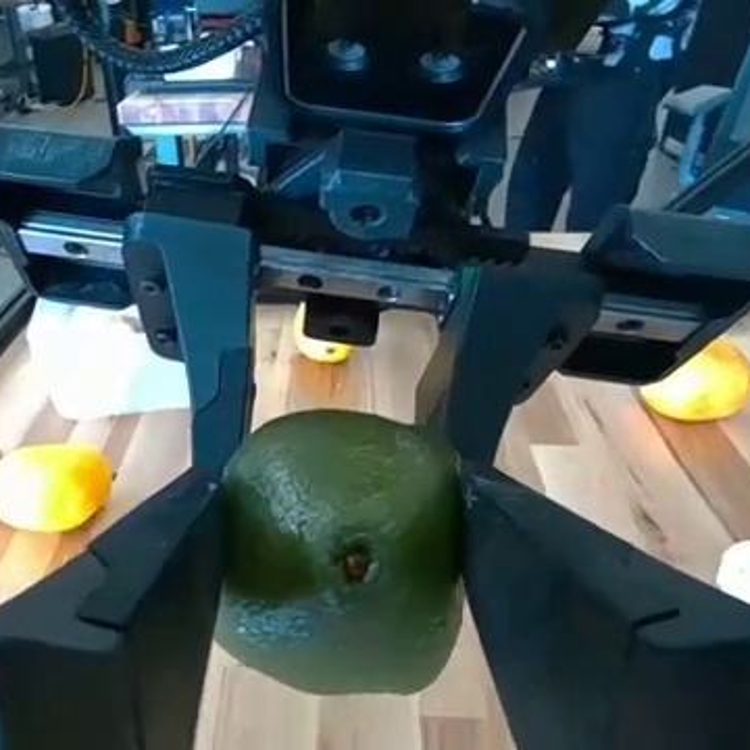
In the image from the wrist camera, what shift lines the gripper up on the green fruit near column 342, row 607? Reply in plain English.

To line the gripper up with the green fruit, it should move 0.001 m to the left and 0.009 m down.

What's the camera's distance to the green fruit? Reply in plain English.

In camera coordinates, the green fruit has a depth of 0.098 m.

